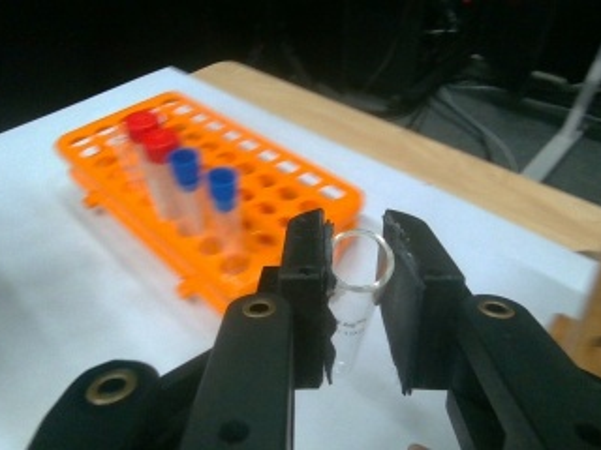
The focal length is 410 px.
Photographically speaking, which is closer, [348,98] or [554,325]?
[554,325]

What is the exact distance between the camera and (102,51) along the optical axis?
1.020 meters

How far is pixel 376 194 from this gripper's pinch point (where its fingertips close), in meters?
0.257

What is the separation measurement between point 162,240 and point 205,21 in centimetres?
128.3

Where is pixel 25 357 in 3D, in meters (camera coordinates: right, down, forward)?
(-0.171, 0.083, 0.258)

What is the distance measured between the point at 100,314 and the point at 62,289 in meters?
0.040

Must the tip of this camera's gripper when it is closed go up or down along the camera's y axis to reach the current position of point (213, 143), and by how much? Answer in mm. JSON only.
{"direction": "up", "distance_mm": 74}

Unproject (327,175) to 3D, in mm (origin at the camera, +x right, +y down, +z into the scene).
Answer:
(20, -37, 301)

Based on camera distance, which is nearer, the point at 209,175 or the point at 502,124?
the point at 209,175

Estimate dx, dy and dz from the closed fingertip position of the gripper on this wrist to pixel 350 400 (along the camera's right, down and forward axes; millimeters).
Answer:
(16, 94, 120)

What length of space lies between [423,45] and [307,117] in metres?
1.237

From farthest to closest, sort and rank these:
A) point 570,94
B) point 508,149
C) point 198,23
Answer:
point 570,94
point 508,149
point 198,23

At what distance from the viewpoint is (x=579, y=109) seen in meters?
1.373

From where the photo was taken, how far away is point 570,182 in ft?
4.343

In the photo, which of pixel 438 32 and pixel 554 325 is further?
pixel 438 32

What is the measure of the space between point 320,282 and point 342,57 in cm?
161.3

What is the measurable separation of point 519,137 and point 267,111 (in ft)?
4.454

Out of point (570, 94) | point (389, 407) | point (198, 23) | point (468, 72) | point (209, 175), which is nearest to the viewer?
point (209, 175)

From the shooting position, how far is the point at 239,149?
331 mm

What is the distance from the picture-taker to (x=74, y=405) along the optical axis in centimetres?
5.5

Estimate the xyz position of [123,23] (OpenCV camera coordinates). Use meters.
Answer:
(-0.459, -0.523, 1.063)

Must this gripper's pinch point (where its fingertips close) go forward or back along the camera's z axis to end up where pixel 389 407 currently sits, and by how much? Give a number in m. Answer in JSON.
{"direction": "forward", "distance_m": 0.115}

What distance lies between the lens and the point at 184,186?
0.215 metres

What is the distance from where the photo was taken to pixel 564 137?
144.4 centimetres

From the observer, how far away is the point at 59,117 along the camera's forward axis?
0.474 meters

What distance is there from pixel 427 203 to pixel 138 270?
0.785 feet

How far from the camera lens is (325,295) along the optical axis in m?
0.079
